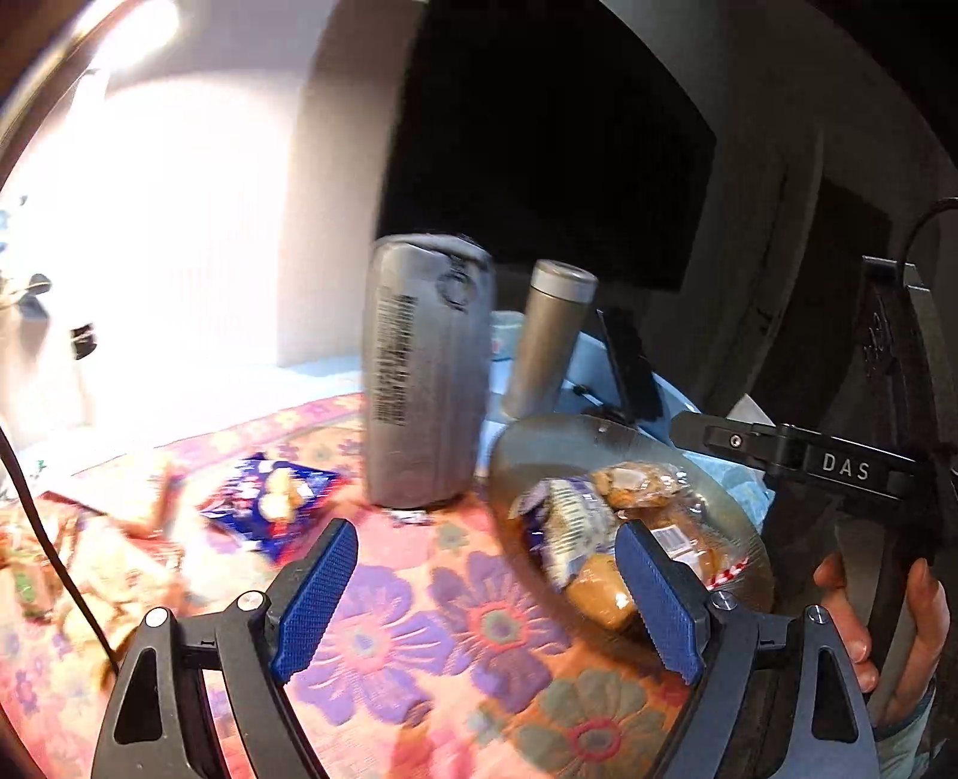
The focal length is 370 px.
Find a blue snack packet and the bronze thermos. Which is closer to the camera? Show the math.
Blue snack packet: at (270, 498), depth ≈ 23.1 cm
Bronze thermos: at (547, 342), depth ≈ 39.8 cm
Compare the depths: 23.1 < 39.8
Answer: blue snack packet
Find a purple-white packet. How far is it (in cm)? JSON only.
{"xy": [568, 522], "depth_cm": 25.4}
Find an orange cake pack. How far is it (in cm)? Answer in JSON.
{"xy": [598, 591], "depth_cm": 21.1}
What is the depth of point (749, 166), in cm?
104.5
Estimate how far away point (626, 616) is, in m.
0.190
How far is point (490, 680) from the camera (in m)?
0.193
